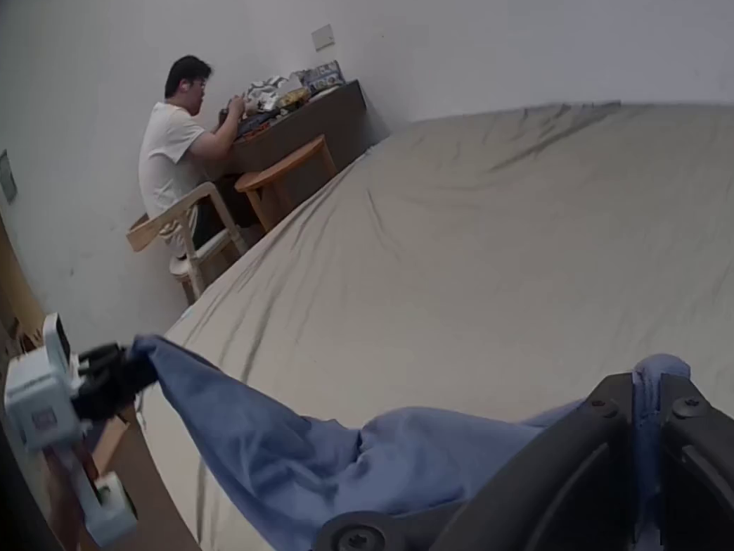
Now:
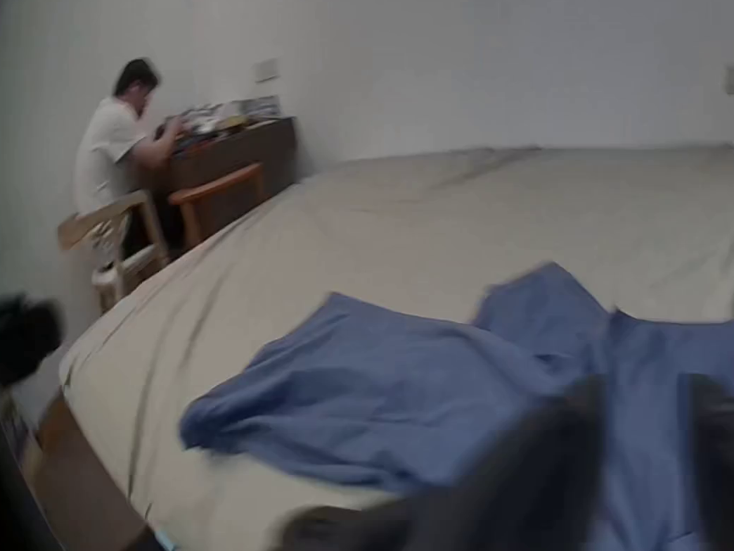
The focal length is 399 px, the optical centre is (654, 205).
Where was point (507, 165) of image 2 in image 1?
[580, 133]
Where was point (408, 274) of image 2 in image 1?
[450, 314]
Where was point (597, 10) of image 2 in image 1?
out of view
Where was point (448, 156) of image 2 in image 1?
[519, 118]
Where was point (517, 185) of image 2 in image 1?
[587, 169]
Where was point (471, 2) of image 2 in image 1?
out of view
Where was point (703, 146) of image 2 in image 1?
out of view
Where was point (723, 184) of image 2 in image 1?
out of view
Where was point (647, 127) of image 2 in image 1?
out of view
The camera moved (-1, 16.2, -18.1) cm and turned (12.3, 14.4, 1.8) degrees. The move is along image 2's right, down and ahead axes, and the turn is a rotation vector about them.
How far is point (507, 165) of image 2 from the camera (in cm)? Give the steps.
Match in image 1: (580, 133)
Lens distortion: small
Without the rotation = (580, 133) rotated by (-12.3, -14.4, -1.8) degrees = (469, 222)
Disparity in y = 222 - 165 = 57 px
Pixels from centre = 222 - 205 = 17 px
Depth = (focal length * move down - pixels from centre * move ahead) / disparity = (399 * 16.2 - 17 * (-18.1)) / 57 = (6463.8 - (-307.7)) / 57 = 6771.5 / 57 = 118.8 cm
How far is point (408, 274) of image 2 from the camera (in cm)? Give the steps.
Match in image 1: (450, 314)
Lens distortion: too large to triangulate
Estimated depth: about 57.7 cm
